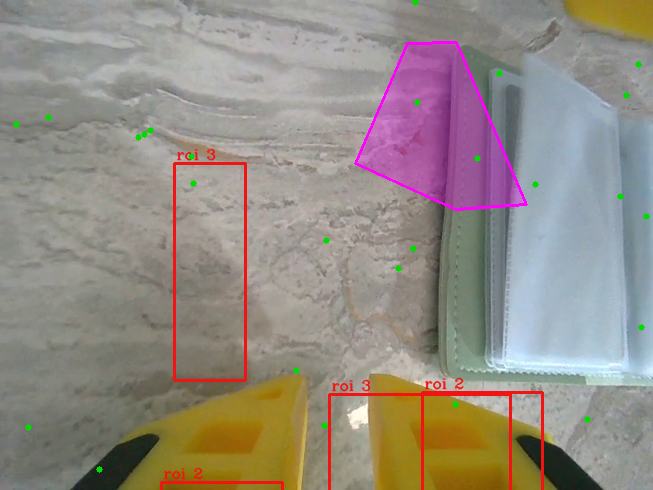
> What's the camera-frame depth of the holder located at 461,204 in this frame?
The distance between the lens and the holder located at 461,204 is 122 mm.
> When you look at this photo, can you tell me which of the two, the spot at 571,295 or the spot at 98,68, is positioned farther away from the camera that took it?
Between the spot at 571,295 and the spot at 98,68, the object deeper in the scene is the spot at 571,295.
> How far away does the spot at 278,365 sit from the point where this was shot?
The spot at 278,365 has a depth from the camera of 100 mm.
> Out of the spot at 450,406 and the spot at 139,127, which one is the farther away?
Looking at the spot at 450,406 and the spot at 139,127, the one further back is the spot at 139,127.
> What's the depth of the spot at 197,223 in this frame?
The distance between the lens and the spot at 197,223 is 97 mm.
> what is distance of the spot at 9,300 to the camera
The spot at 9,300 appears at a camera distance of 81 mm.
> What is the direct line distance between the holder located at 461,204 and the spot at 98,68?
The direct distance between the holder located at 461,204 and the spot at 98,68 works out to 103 mm.
